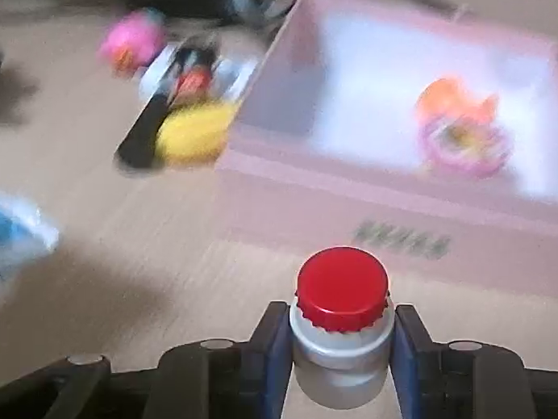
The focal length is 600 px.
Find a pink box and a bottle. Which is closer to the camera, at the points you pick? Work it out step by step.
Pink box: at (322, 164), depth ≈ 29.3 cm
Bottle: at (340, 313), depth ≈ 11.0 cm
Comparison: 11.0 < 29.3
Answer: bottle
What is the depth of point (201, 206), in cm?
34.2
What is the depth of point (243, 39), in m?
0.503
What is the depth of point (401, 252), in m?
0.318
